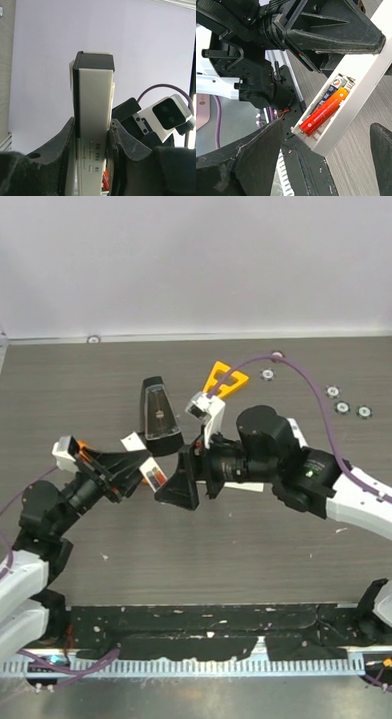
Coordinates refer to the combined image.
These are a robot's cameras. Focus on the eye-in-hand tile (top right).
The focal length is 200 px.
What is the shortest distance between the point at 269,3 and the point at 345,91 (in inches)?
6.88

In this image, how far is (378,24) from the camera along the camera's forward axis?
14.7 cm

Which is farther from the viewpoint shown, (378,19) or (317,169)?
(317,169)

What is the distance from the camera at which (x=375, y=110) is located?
36.4cm

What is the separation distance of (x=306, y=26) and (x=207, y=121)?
650 millimetres

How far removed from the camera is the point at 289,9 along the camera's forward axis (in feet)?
0.630

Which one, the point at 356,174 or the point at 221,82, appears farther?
the point at 221,82

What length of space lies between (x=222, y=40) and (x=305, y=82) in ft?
0.841

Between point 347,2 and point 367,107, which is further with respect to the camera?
point 367,107

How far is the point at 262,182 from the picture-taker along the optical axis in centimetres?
11.2

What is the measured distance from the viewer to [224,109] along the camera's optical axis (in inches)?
27.47

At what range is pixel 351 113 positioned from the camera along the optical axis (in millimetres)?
139

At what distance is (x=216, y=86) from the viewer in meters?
0.393

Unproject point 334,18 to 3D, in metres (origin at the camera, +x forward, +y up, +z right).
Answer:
(0.162, 0.066, 0.034)

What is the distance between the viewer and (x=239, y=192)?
85mm

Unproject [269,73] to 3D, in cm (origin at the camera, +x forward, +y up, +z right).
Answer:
(42.4, 5.1, -4.7)

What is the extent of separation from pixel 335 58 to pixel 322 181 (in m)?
0.291
